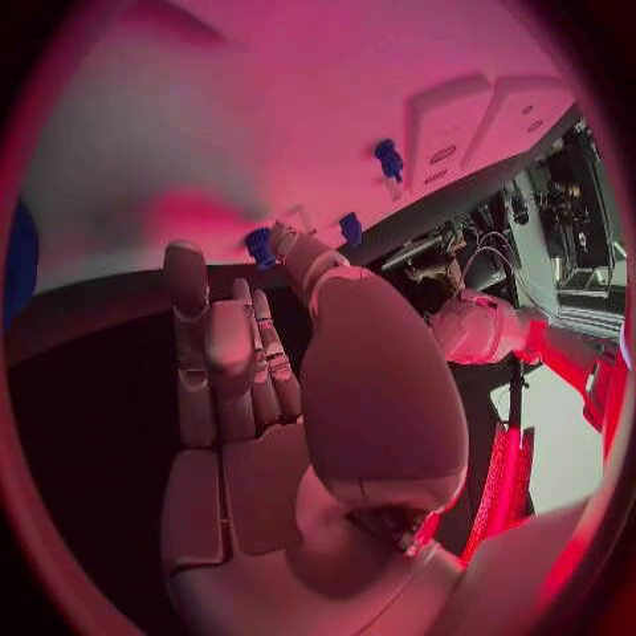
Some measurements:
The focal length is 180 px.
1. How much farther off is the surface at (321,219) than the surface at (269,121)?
10.7 cm
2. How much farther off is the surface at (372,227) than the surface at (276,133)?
18.7 cm
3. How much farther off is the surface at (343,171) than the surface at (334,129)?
3.6 cm
